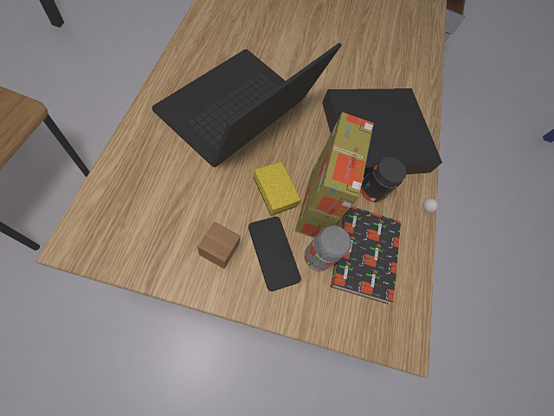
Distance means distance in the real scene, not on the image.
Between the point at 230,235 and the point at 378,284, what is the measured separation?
13.12 inches

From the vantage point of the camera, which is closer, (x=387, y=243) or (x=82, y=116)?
(x=387, y=243)

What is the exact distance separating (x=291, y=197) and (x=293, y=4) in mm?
719

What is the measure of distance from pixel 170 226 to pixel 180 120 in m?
0.275

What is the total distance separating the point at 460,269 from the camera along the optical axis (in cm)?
164.1

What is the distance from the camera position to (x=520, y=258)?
1.725 metres

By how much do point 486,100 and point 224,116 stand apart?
211.3 centimetres

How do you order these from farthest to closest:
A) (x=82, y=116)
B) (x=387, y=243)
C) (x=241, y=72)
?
(x=82, y=116), (x=241, y=72), (x=387, y=243)

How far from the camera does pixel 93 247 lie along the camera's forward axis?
65.8 cm

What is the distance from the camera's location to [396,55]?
1.044 meters

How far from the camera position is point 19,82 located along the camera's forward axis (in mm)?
1666

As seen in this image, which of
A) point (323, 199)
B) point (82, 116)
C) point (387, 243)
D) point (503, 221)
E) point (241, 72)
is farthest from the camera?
point (503, 221)

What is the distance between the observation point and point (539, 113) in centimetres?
221.6

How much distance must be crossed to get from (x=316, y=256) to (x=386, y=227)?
0.215 meters

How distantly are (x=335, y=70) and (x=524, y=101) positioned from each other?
6.603 feet

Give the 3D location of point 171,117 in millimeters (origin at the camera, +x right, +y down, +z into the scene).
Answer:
(-259, -223, 799)

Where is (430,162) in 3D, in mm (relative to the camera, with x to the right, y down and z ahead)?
(387, -115, 819)

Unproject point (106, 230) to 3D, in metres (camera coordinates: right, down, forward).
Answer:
(-0.356, 0.048, 0.676)

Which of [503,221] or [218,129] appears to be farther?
[503,221]

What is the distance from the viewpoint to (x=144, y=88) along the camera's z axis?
83.5cm

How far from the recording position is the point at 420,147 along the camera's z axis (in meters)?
0.833

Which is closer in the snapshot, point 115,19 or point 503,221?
point 503,221

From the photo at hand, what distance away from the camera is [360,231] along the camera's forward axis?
0.741 m
